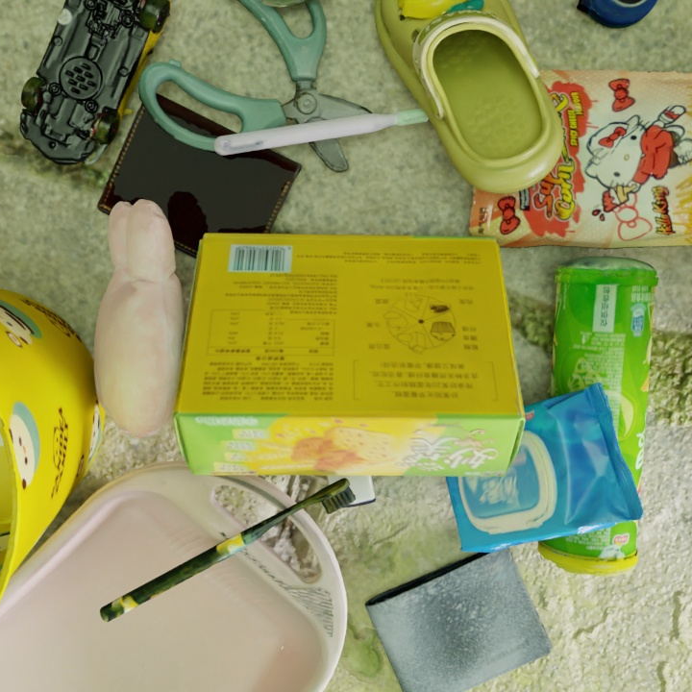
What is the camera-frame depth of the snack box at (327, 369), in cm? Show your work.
Edge pixels: (182, 354), (515, 354)
Actual size across the line of sight ≈ 22.1 cm
Apparent size = 515 − 182 = 333 px
Focal length ≈ 880 px
Distance = focal length × actual size ÷ apparent size = 880 × 22.1 ÷ 333 = 58.4 cm
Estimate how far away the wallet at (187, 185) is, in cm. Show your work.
Edge pixels: (121, 148), (273, 224)
Actual size across the line of sight ≈ 12.3 cm
Apparent size = √((273 − 121)² + (224 − 148)²) = 170 px
Distance = focal length × actual size ÷ apparent size = 880 × 12.3 ÷ 170 = 63.7 cm
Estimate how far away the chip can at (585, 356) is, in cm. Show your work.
Edge pixels: (608, 257), (588, 574)
Actual size across the line of sight ≈ 22.8 cm
Apparent size = √((608 − 588)² + (574 − 257)²) = 318 px
Distance = focal length × actual size ÷ apparent size = 880 × 22.8 ÷ 318 = 63.1 cm
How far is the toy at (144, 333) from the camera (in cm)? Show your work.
Edge pixels: (150, 201), (130, 435)
Actual size across the line of sight ≈ 16.0 cm
Apparent size = √((150 − 130)² + (435 − 201)²) = 235 px
Distance = focal length × actual size ÷ apparent size = 880 × 16.0 ÷ 235 = 59.9 cm
